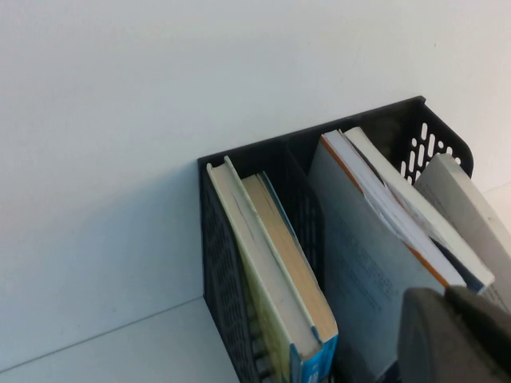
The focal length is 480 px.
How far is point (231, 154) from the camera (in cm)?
42.6
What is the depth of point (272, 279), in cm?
35.1
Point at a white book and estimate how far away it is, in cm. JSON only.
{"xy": [477, 277], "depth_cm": 37.0}
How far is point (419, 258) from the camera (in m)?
0.38
